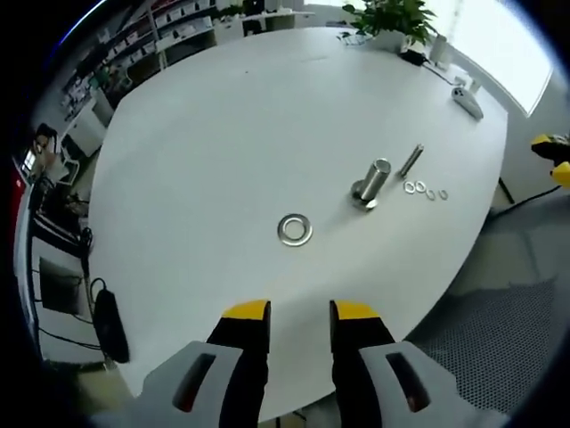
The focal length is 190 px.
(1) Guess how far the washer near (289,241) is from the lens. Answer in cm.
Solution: I'd say 19.9 cm.
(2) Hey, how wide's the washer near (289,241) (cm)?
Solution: 3.7 cm
